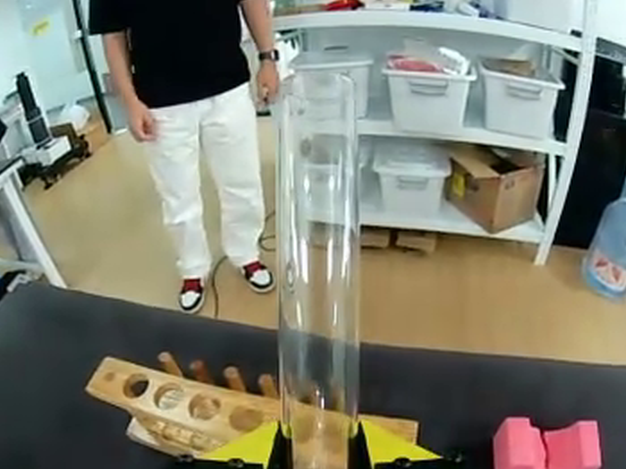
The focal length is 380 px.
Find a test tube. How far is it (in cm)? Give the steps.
Location: (315, 113)
Opposite edges: (279, 362), (358, 362)
Size in pixels = 358 − 279 = 79 px
Physical size ≈ 2.0 cm
Depth = focal length × physical size / size in pixels = 380 × 2.0 / 79 = 9.6 cm
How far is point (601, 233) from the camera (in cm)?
127.6
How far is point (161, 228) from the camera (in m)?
1.952
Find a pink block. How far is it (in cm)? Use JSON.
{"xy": [519, 451], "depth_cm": 23.7}
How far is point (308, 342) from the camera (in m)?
0.094
